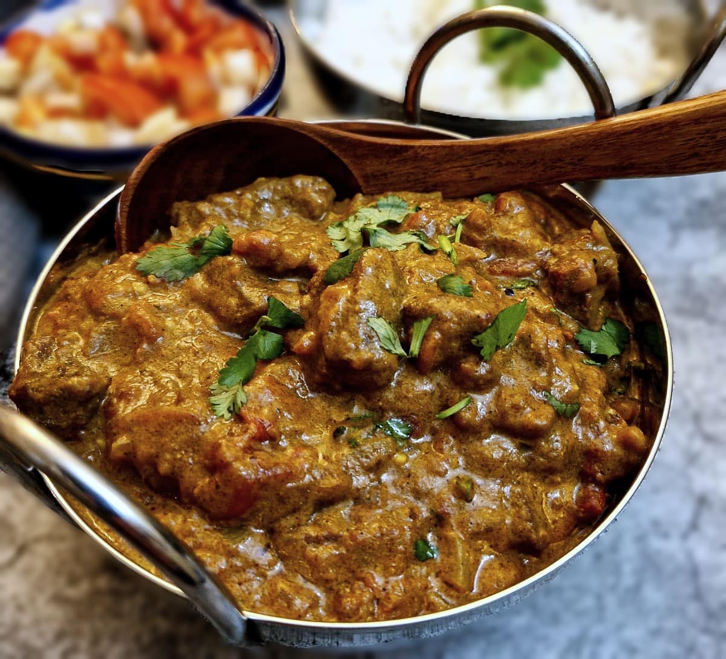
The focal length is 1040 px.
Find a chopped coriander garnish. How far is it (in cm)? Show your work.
Position in the image: (248, 359)
Endpoints: (215, 415), (286, 307)
Span in the image = sqrt((286 - 215)^2 + (415 - 307)^2) = 129 px
Actual span: about 3.1 cm
Distance = focal length * actual span / span in the image = 1040 * 3.1 / 129 = 25.0 cm
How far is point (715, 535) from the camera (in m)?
0.343
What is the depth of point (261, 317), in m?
0.257
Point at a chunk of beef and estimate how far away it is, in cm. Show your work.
Position in the image: (237, 292)
Endpoints: (184, 283), (298, 303)
Span in the image = sqrt((298 - 184)^2 + (303 - 283)^2) = 116 px
Actual span: about 2.9 cm
Distance = focal length * actual span / span in the image = 1040 * 2.9 / 116 = 26.0 cm
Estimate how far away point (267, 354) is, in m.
0.251
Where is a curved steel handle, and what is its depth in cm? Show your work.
Position in the image: (515, 24)
Endpoints: (418, 51), (594, 60)
Span in the image = sqrt((594 - 418)^2 + (60 - 51)^2) = 176 px
Actual span: about 4.8 cm
Distance = focal length * actual span / span in the image = 1040 * 4.8 / 176 = 28.4 cm
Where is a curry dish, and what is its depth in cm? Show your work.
Position in the image: (351, 389)
Endpoints: (24, 367), (642, 411)
Span in the image = sqrt((642 - 24)^2 + (411 - 367)^2) = 620 px
Actual span: about 14.9 cm
Distance = focal length * actual span / span in the image = 1040 * 14.9 / 620 = 25.0 cm
